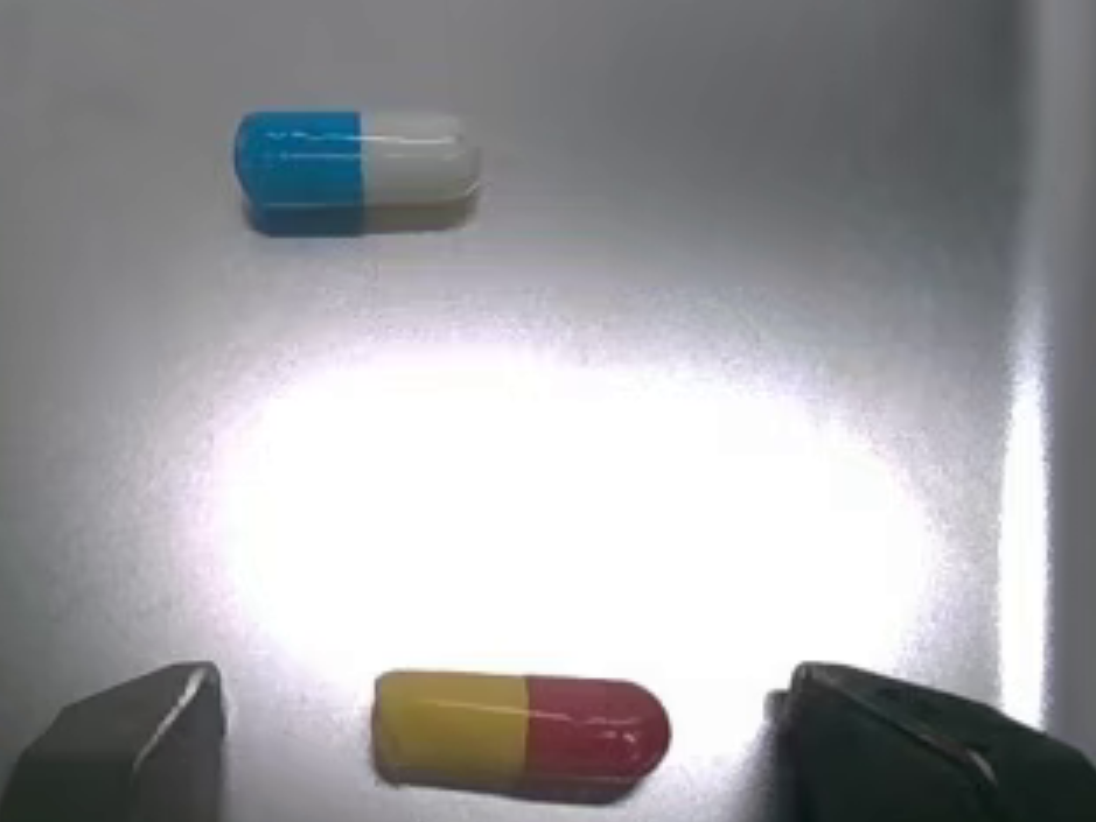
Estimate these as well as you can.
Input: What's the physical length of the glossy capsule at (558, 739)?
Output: 2.1 centimeters
